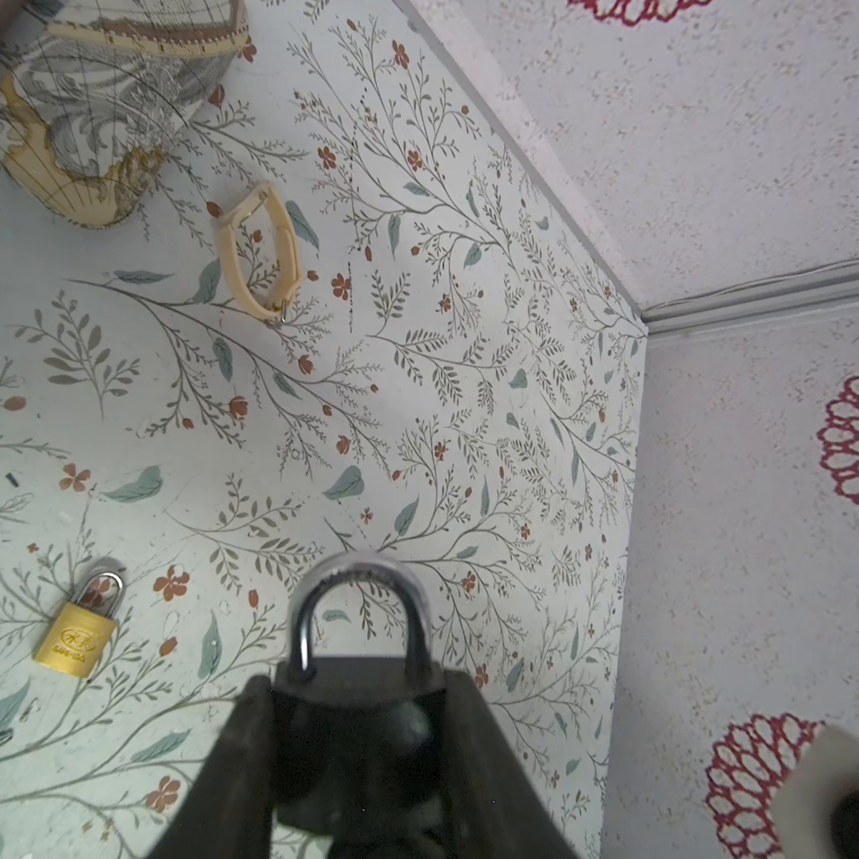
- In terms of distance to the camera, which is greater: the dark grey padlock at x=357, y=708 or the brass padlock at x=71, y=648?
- The brass padlock
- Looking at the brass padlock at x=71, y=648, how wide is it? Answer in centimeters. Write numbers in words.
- Two centimetres
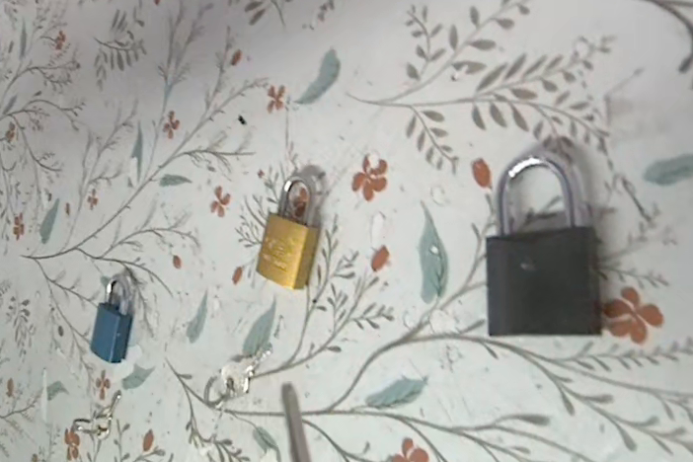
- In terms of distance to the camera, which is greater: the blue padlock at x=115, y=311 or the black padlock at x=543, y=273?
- The blue padlock
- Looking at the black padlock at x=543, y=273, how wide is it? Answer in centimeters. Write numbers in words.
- Three centimetres
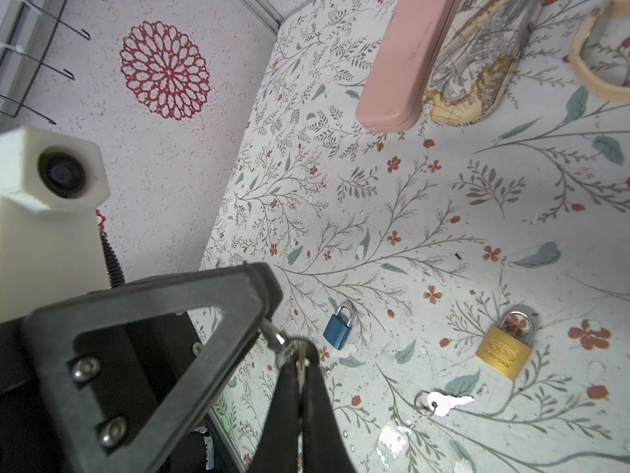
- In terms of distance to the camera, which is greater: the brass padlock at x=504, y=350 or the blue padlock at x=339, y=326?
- The blue padlock
